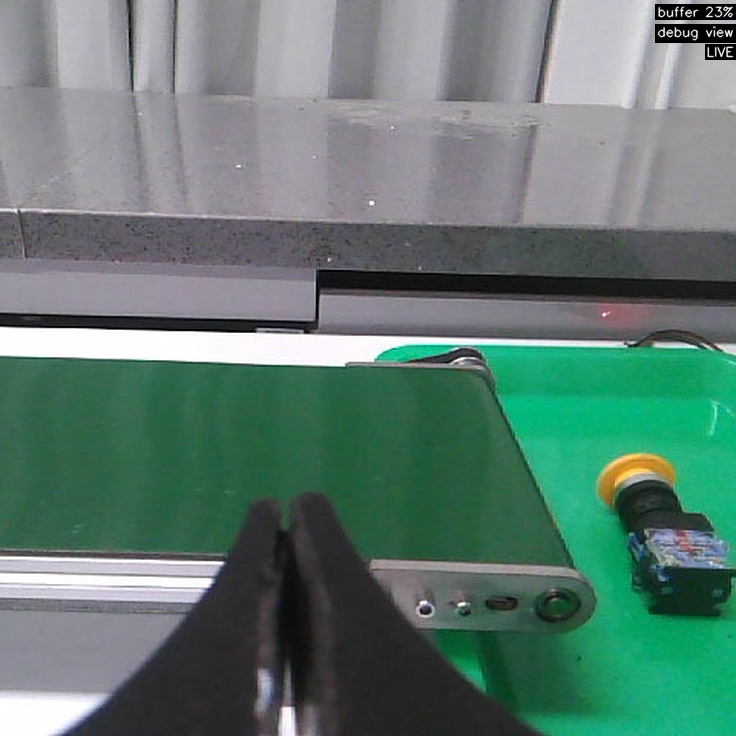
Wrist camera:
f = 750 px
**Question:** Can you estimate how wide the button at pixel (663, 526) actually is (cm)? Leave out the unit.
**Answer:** 3.8

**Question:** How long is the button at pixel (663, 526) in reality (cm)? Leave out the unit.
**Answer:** 8.2

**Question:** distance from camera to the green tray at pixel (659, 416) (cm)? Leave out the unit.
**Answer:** 49.8

